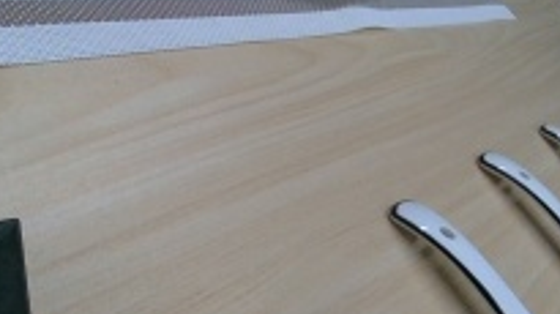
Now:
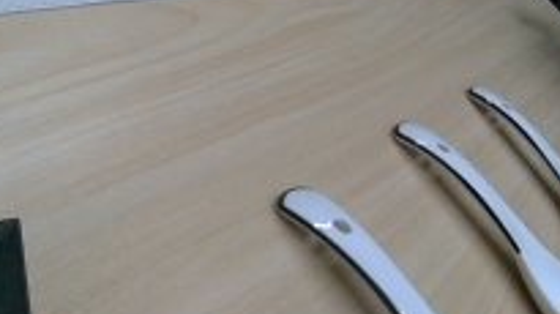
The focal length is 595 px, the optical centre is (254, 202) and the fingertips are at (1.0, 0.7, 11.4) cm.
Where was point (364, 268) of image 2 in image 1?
[467, 267]
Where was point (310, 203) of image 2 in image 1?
[417, 213]
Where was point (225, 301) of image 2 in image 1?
[356, 286]
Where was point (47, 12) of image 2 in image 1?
[206, 49]
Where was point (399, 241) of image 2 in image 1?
[491, 251]
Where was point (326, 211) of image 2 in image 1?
[432, 220]
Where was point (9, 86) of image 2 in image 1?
[186, 106]
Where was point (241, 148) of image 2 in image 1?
[359, 166]
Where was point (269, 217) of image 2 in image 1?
[384, 223]
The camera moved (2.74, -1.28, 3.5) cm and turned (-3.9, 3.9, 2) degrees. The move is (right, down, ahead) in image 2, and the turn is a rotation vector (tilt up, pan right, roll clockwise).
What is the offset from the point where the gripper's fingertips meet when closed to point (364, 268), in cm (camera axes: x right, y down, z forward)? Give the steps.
Match in image 1: (467, 267)
Lens distortion: small
Without the rotation = (467, 267) rotated by (3.9, -3.9, -2) degrees = (423, 219)
Shift in x = 423 - 364 = 59 px
Pixels from centre = 423 - 254 = 169 px
Depth = (focal length * move right - pixels from centre * move ahead) / shift = (595 * 2.74 - 169 * 3.5) / 59 = (1630.3 - 591.5) / 59 = 1038.8 / 59 = 17.6 cm
Right of the camera = (x - centre x) * depth / focal length = (364 - 254) * 17.6 / 595 = 3.3 cm
Down from the camera = (y - centre y) * depth / focal length = (268 - 202) * 17.6 / 595 = 2.0 cm
Offset = (right, down, depth) - fingertips = (3.3, 2.0, 17.6) - (1.0, 0.7, 11.4) = (2.3, 1.3, 6.2) cm
Between the fingers? no
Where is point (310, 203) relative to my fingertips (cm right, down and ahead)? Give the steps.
Match in image 1: (417, 213)
Lens distortion: small
Without the rotation = (417, 213) rotated by (3.9, -3.9, -2) degrees = (374, 168)
Shift in x = 374 - 310 = 64 px
Pixels from centre = 374 - 254 = 120 px
Depth = (focal length * move right - pixels from centre * move ahead) / shift = (595 * 2.74 - 120 * 3.5) / 64 = (1630.3 - 420) / 64 = 1210.3 / 64 = 18.9 cm
Right of the camera = (x - centre x) * depth / focal length = (310 - 254) * 18.9 / 595 = 1.8 cm
Down from the camera = (y - centre y) * depth / focal length = (203 - 202) * 18.9 / 595 = 0.0 cm
Offset = (right, down, depth) - fingertips = (1.8, 0.0, 18.9) - (1.0, 0.7, 11.4) = (0.8, -0.7, 7.5) cm
Between the fingers? no
